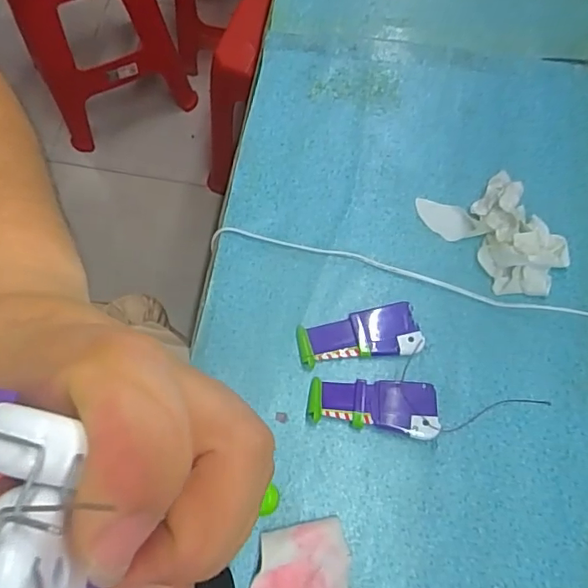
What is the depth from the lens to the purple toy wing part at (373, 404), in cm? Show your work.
Edge pixels: (308, 395), (438, 414)
Physical span across the line of sight ≈ 12.2 cm
Apparent span = √((438 - 308)² + (414 - 395)²) = 131 px
Focal length ≈ 520 px
Distance from the camera = focal length · physical span / apparent span = 520 · 12.2 / 131 = 48.4 cm
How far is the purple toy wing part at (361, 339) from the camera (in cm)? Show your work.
Edge pixels: (298, 350), (418, 327)
Physical span across the line of sight ≈ 12.0 cm
Apparent span = √((418 - 298)² + (350 - 327)²) = 122 px
Distance from the camera = focal length · physical span / apparent span = 520 · 12.0 / 122 = 51.1 cm
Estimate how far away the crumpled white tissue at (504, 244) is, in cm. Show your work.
Edge pixels: (415, 200), (569, 263)
Physical span across the line of sight ≈ 17.0 cm
Apparent span = √((569 - 415)² + (263 - 200)²) = 166 px
Distance from the camera = focal length · physical span / apparent span = 520 · 17.0 / 166 = 53.3 cm
